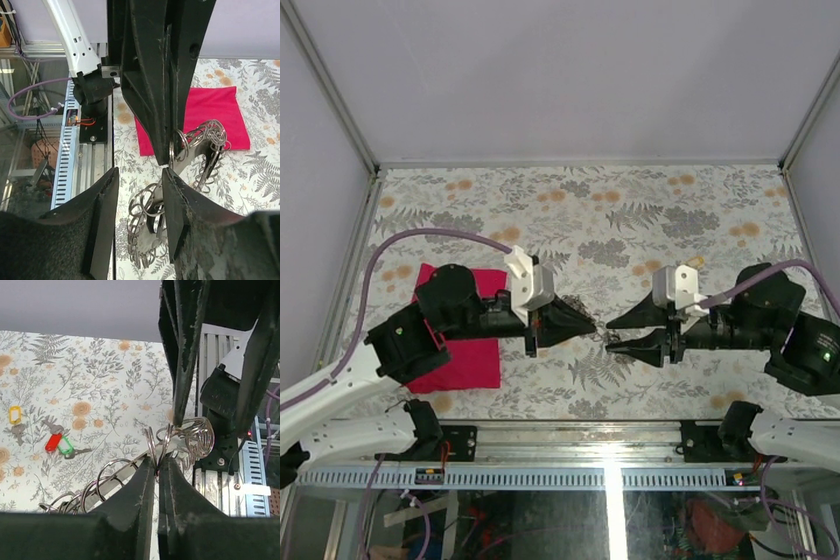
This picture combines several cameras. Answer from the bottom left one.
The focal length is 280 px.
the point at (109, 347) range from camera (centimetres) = 74.1
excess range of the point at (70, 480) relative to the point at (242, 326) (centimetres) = 34.0
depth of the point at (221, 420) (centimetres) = 50.7
